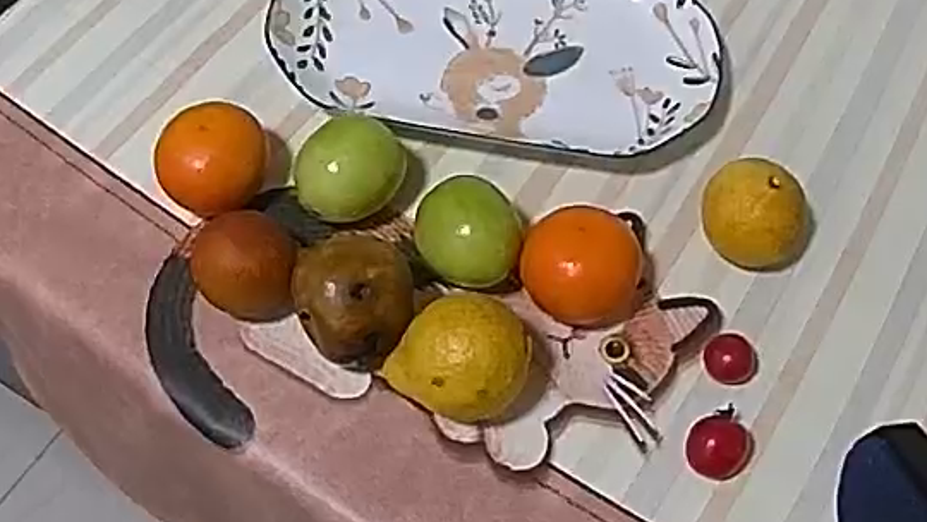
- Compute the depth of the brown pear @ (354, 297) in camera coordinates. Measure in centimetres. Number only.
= 49.9
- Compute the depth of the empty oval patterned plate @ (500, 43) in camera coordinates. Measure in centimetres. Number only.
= 65.5
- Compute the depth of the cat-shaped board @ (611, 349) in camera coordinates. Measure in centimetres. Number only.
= 54.0
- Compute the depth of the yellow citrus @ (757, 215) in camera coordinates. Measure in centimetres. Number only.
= 53.1
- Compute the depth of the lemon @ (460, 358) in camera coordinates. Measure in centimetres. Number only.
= 48.2
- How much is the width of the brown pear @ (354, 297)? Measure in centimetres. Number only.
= 5.9
